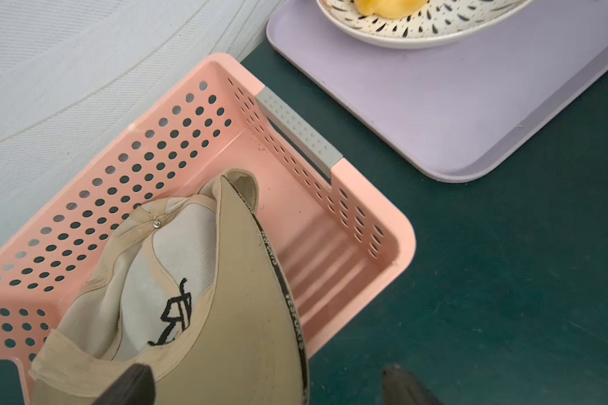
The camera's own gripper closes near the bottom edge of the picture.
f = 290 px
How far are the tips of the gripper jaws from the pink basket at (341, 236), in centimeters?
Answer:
15.6
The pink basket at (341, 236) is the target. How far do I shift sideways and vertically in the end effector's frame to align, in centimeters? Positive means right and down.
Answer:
(6.1, 3.1)
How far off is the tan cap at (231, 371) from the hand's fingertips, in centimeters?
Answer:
5.2
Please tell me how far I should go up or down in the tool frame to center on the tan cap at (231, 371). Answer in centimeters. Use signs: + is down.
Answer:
3.8
